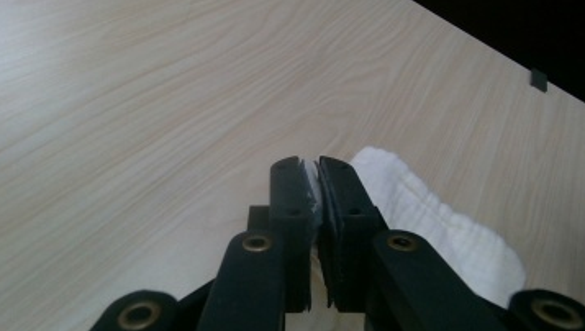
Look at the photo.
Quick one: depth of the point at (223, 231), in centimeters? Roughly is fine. That's 21 centimeters.
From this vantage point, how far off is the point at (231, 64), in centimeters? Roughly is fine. Somewhere near 30 centimeters.
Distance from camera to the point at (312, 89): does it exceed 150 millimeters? yes
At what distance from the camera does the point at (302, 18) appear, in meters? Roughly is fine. Somewhere near 0.38 meters.
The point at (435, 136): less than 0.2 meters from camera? no
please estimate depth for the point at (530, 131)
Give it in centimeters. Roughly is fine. Its depth is about 38 centimeters.
